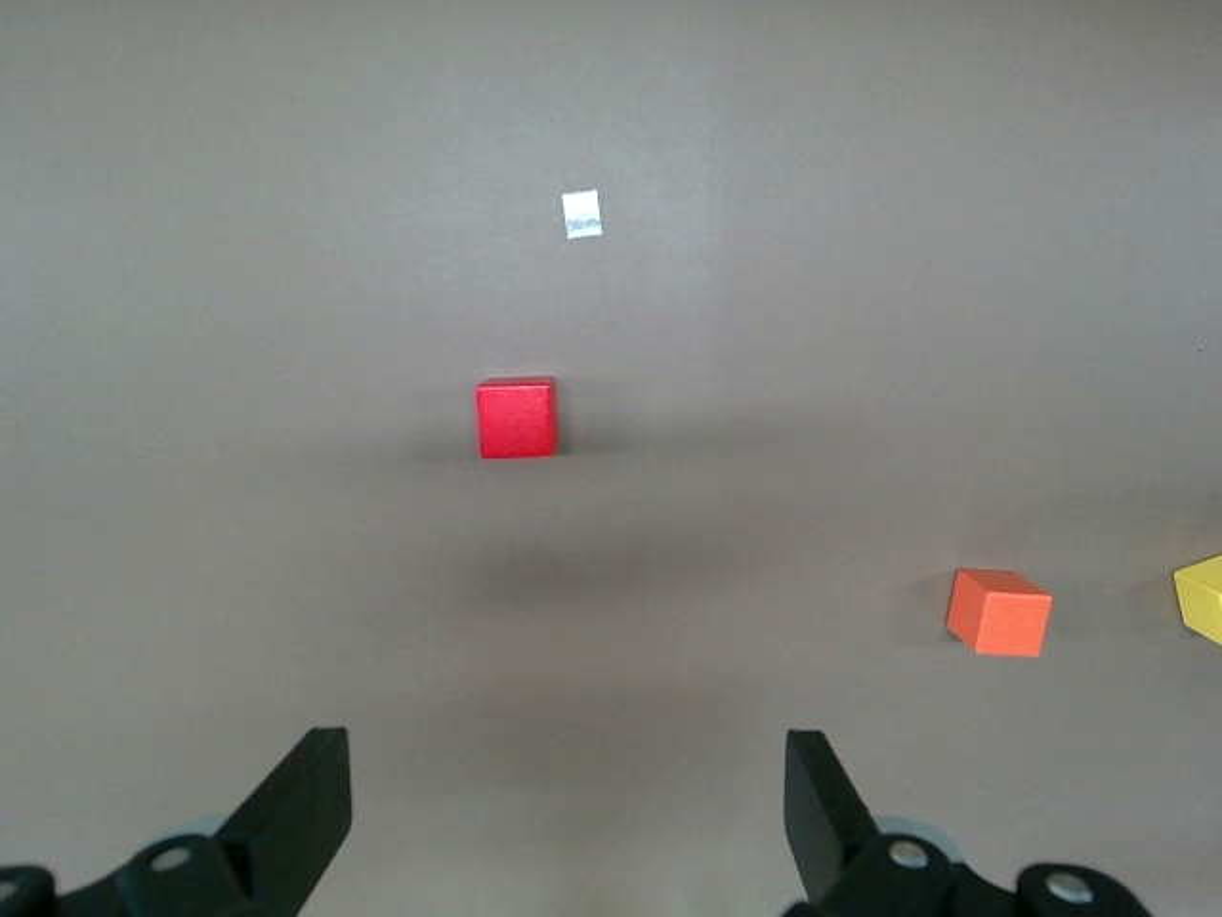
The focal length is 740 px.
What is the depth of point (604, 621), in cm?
57.6
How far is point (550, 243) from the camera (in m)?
0.510
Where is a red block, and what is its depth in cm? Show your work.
Pixel: (516, 417)
Edge pixels: (475, 420), (559, 415)
Apparent size = √((559 − 475)² + (420 − 415)²) = 84 px
Real size ≈ 5.6 cm
Distance from the camera = focal length × real size ÷ apparent size = 740 × 5.6 ÷ 84 = 49.3 cm
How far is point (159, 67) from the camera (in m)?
0.476
